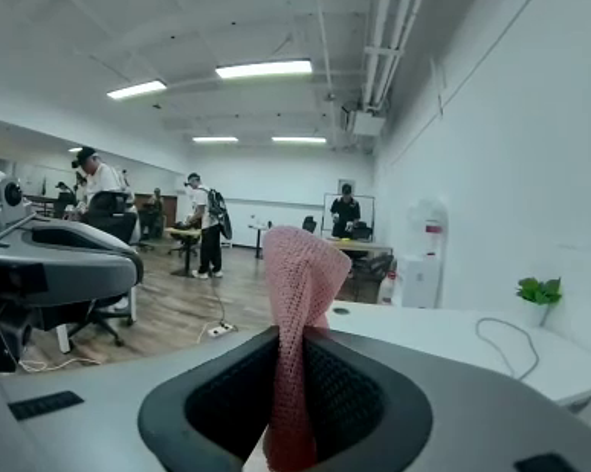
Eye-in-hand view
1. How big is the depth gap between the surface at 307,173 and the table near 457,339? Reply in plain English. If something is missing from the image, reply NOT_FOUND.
Around 4.88m, I think.
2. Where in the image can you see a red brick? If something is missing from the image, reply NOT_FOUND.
NOT_FOUND
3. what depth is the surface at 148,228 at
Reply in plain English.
Estimated at 4.76m.
